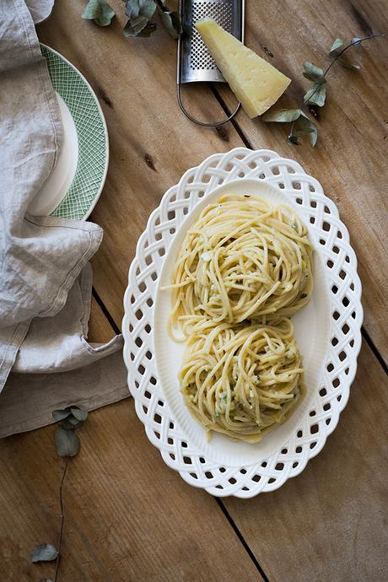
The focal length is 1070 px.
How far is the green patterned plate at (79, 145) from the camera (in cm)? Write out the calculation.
Edge pixels: (66, 58), (57, 217)
Physical size: about 16.0 cm
Size in the image = sqrt((66 - 57)^2 + (217 - 58)^2) = 159 px
Distance from the camera = focal length * physical size / size in the image = 1070 * 16.0 / 159 = 107.7 cm
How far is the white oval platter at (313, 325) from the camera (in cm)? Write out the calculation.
Edge pixels: (241, 147), (243, 499)
Physical size: about 34.7 cm
Size in the image = sqrt((243 - 241)^2 + (499 - 147)^2) = 352 px
Distance from the camera = focal length * physical size / size in the image = 1070 * 34.7 / 352 = 105.5 cm
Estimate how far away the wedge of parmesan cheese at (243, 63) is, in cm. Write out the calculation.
Edge pixels: (195, 23), (284, 92)
Physical size: about 11.3 cm
Size in the image = sqrt((284 - 195)^2 + (92 - 23)^2) = 113 px
Distance from the camera = focal length * physical size / size in the image = 1070 * 11.3 / 113 = 107.0 cm
